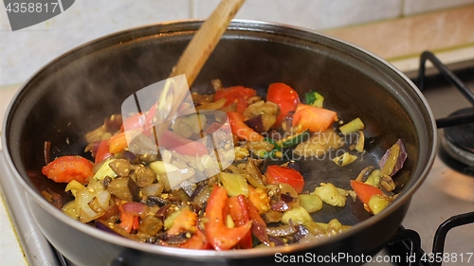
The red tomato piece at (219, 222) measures 3 cm across.
